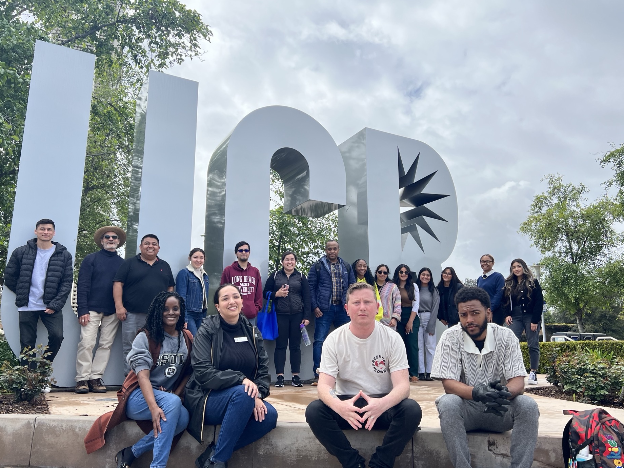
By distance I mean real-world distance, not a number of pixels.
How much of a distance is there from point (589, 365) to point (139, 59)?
13766 millimetres

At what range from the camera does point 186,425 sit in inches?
126

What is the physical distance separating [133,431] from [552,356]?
17.4 feet

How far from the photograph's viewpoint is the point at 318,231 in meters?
17.9

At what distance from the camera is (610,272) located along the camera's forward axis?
919 inches

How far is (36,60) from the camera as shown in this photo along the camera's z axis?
560cm

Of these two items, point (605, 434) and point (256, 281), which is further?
point (256, 281)

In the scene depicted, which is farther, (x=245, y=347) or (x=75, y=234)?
(x=75, y=234)

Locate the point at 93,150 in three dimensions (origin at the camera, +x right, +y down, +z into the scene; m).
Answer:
(-6.49, -2.48, 13.43)

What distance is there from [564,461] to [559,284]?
978 inches

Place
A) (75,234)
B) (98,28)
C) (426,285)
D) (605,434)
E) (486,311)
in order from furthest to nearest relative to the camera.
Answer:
(98,28) > (426,285) > (75,234) > (486,311) > (605,434)

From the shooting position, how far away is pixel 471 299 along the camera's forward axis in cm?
307

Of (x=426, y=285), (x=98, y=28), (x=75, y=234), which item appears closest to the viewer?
(x=75, y=234)

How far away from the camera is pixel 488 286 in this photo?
257 inches

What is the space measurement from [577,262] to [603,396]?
927 inches

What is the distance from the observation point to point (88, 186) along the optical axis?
13.3 m

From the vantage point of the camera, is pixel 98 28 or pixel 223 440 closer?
pixel 223 440

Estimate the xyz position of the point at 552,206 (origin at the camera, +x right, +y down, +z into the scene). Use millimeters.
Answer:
(14597, -1661, 27281)

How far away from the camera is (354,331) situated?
3125 millimetres

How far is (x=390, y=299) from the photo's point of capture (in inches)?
257

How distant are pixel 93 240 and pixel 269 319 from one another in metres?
9.87

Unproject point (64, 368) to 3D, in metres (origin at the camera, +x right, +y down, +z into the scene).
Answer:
(-2.84, 1.54, 5.18)

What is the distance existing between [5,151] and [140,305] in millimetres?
6921
